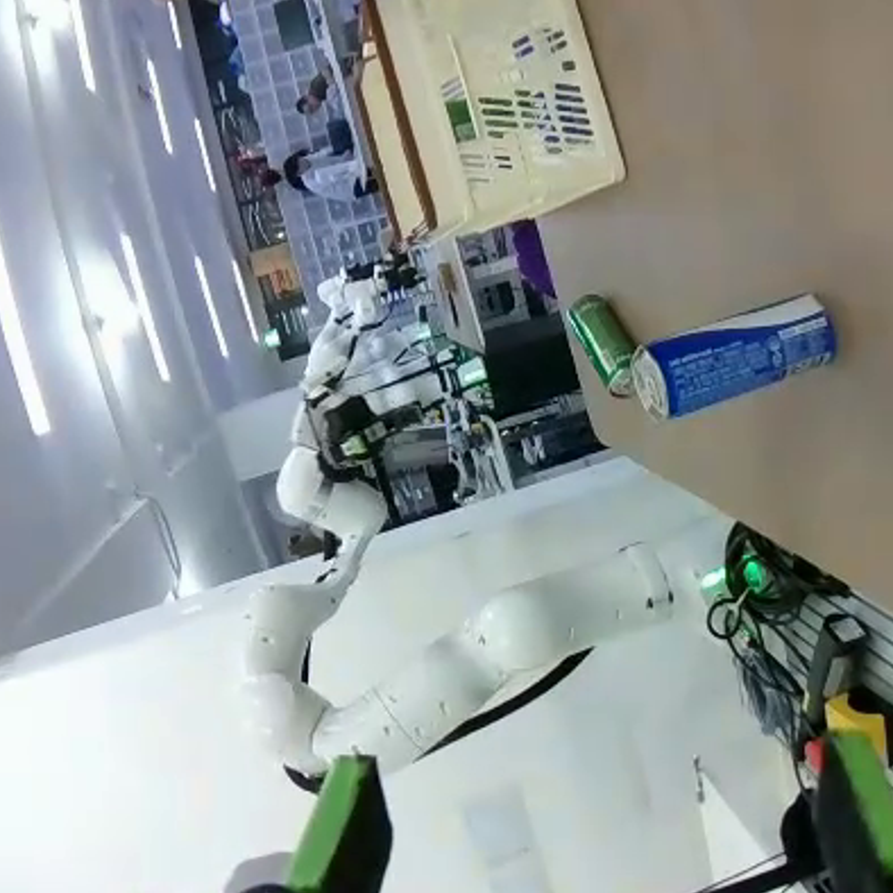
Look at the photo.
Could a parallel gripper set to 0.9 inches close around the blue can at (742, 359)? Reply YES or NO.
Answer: NO.
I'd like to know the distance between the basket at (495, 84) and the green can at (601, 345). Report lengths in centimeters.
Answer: 32.0 centimeters.
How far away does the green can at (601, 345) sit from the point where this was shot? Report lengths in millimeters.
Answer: 914 millimeters.
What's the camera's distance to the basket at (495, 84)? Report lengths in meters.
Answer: 0.716 meters.
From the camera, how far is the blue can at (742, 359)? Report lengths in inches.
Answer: 19.8 inches.
